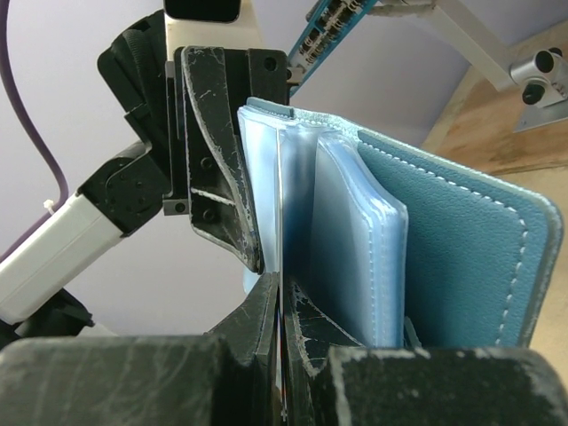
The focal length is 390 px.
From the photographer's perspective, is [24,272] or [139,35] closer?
[139,35]

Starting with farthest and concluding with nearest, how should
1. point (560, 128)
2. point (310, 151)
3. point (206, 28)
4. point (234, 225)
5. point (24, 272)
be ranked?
point (560, 128) > point (24, 272) > point (206, 28) > point (234, 225) > point (310, 151)

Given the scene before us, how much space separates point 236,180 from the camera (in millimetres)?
178

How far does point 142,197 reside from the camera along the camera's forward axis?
31.3 centimetres

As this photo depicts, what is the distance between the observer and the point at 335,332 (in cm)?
8.7

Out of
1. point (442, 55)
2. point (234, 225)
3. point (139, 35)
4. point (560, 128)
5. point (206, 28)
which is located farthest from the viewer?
point (442, 55)

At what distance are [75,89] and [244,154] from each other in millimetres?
615

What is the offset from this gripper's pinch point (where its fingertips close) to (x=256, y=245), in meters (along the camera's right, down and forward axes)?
(-0.010, -0.015, 0.015)

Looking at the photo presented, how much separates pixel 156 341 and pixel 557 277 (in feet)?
1.40

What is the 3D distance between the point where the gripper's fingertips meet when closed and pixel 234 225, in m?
0.05

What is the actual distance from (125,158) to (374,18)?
0.66 m

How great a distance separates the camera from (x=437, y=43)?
2.647 feet

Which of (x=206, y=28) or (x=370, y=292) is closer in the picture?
(x=370, y=292)

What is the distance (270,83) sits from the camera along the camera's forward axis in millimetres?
210

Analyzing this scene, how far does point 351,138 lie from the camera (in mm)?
110

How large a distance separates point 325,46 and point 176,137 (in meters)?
0.31

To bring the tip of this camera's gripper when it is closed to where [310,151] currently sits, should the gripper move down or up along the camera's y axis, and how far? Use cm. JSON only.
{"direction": "up", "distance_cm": 4.6}

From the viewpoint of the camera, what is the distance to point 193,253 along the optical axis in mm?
738

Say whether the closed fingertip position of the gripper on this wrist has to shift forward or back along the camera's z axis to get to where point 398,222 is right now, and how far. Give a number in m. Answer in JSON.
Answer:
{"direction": "back", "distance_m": 0.067}

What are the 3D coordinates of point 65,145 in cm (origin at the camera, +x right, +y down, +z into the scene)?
(-38.0, -11.6, 66.8)

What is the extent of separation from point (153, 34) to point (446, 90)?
2.368 feet

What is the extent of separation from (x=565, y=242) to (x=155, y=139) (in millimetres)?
394

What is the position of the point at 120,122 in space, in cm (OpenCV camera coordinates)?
(-28.9, -16.0, 68.0)

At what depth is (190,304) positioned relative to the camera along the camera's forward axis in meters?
0.75

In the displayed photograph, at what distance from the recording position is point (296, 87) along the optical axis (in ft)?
2.06

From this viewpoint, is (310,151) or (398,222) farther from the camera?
(310,151)

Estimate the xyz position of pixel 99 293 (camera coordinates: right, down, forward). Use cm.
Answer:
(-34.2, 14.9, 71.2)
